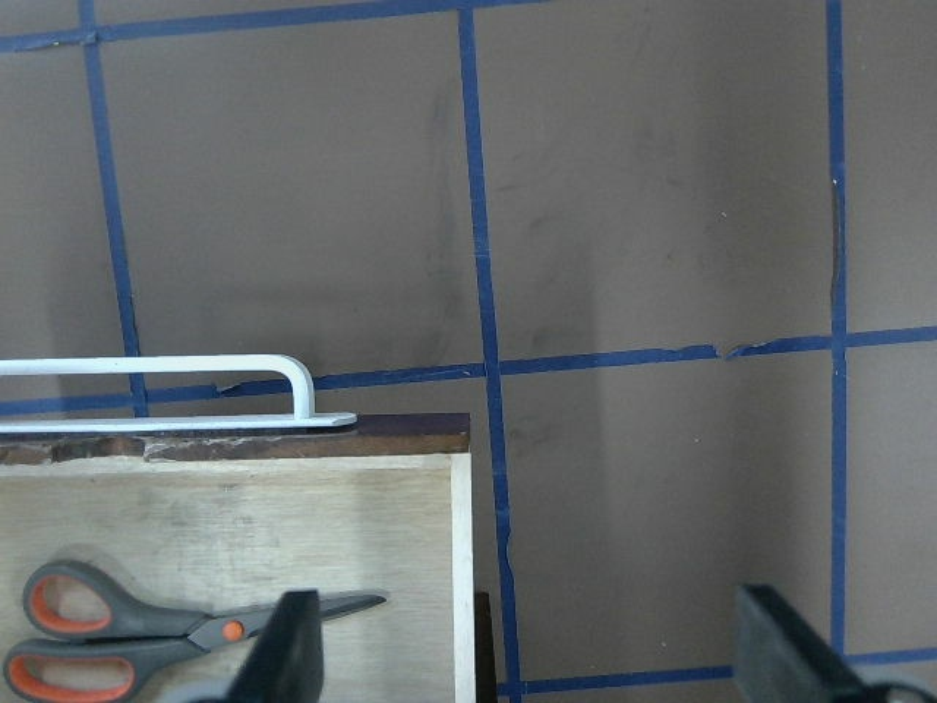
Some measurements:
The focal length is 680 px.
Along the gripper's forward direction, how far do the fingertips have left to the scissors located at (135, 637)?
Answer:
Approximately 189mm.
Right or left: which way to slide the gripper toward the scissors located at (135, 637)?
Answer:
Left.
